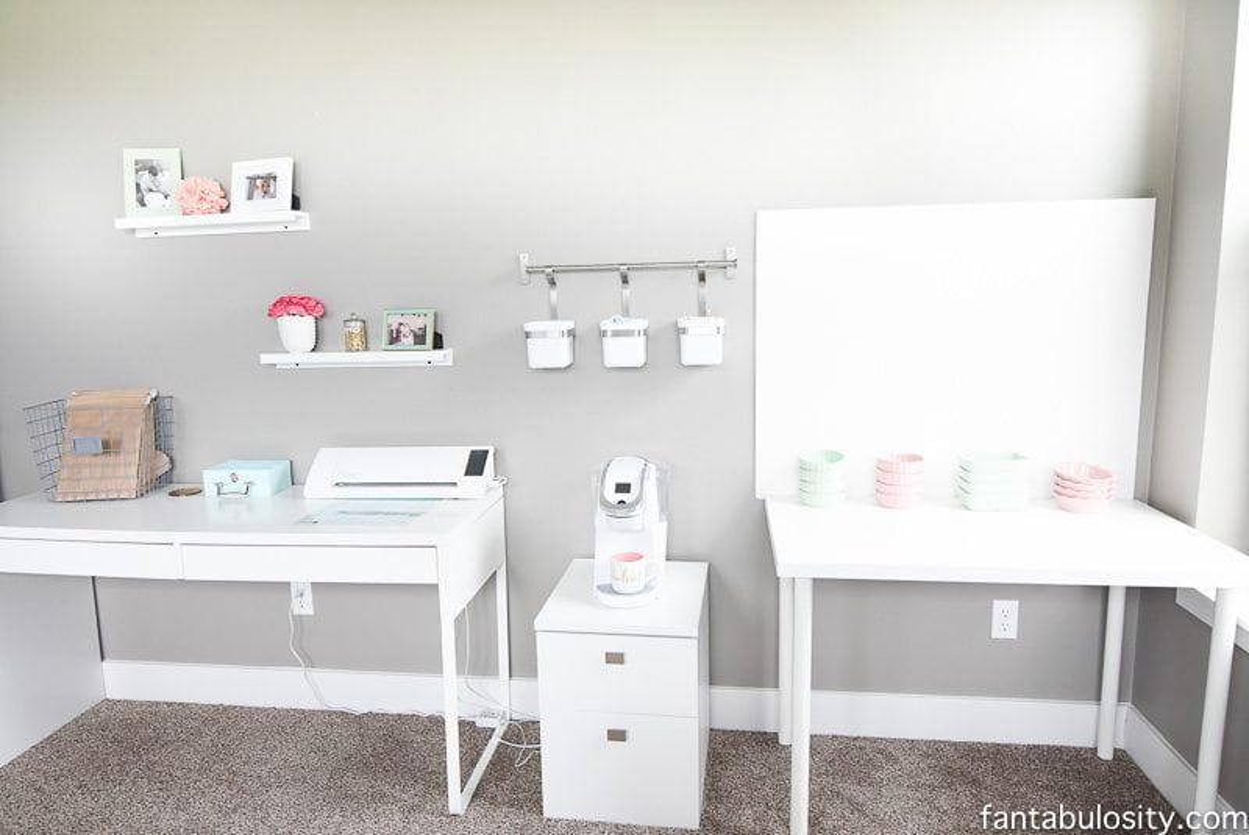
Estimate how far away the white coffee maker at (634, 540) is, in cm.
198.5
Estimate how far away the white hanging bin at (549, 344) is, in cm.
213.3
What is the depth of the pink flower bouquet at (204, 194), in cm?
229.9
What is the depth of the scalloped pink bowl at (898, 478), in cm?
205.9
